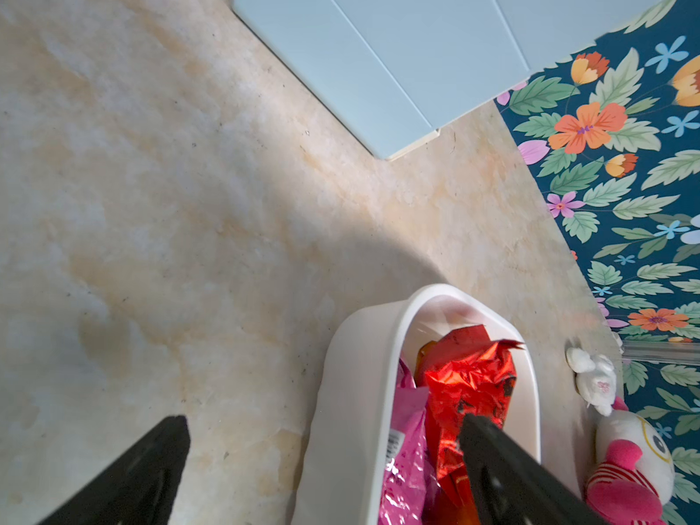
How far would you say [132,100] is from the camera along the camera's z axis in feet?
0.424

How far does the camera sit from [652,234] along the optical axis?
20.35 inches

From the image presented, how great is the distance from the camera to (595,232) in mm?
551

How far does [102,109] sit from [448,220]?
26.8 cm

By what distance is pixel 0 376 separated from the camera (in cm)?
9.2

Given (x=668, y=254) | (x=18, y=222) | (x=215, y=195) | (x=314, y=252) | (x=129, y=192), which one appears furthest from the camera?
(x=668, y=254)

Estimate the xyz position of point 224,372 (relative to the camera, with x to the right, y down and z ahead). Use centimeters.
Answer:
(-6.1, 5.0, 13.9)

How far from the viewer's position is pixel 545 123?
1.468 feet

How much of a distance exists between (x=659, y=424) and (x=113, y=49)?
1.068 meters

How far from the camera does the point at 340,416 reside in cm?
14.1

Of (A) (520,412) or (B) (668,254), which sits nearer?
(A) (520,412)

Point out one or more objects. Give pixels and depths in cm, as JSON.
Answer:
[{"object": "blue cube", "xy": [402, 60], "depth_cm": 16.0}, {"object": "doll", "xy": [625, 464], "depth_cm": 42.9}, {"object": "box", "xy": [360, 346], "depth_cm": 14.9}, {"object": "tea bags", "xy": [470, 381], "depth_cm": 15.5}]

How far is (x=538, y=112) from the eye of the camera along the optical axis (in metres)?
0.440

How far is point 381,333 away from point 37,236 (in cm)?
14.2

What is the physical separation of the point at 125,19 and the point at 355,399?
0.650 feet

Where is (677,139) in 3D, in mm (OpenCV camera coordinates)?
(428, -151, 409)

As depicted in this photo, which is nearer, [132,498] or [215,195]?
[132,498]

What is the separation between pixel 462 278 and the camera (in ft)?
0.969
